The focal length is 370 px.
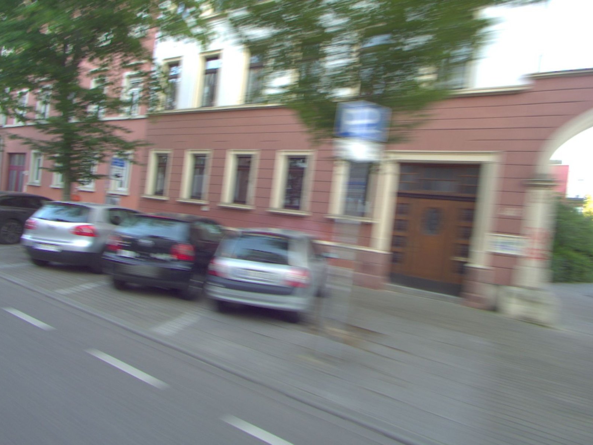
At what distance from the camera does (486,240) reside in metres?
8.83

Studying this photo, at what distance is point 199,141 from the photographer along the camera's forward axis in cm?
1392

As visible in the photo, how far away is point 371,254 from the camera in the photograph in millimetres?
10147

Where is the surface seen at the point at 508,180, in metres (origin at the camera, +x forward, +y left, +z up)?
(8.66, -5.01, 0.96)

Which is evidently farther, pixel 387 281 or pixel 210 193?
pixel 210 193

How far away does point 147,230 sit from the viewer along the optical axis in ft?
24.4

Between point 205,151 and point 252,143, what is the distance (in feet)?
7.07

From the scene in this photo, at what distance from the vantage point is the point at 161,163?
15.6 metres

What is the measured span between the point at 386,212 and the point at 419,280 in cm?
197

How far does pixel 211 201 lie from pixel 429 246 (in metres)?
7.70

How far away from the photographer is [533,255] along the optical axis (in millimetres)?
8308

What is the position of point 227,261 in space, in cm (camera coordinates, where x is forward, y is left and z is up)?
(567, 108, -59)

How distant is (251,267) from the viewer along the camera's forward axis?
5536 mm

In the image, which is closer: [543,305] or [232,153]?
[543,305]

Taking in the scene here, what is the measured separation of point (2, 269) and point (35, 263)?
610 mm

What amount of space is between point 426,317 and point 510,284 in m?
2.65

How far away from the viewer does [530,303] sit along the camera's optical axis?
316 inches

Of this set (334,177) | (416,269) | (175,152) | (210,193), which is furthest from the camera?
(175,152)

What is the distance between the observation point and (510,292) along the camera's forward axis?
8.27m

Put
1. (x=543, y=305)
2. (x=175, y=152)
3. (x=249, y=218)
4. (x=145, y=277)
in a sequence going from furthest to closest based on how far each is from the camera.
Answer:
(x=175, y=152) > (x=249, y=218) > (x=543, y=305) > (x=145, y=277)

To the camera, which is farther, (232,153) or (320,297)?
(232,153)

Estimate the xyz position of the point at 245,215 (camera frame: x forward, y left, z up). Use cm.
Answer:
(1256, 175, 22)

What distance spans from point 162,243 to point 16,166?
2149 cm
